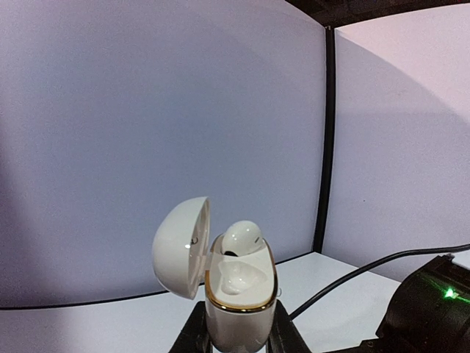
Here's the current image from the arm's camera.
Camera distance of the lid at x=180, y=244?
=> 66 millimeters.
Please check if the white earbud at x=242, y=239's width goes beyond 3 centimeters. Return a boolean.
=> False
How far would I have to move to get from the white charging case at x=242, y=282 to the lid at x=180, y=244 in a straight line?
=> 22 millimeters.
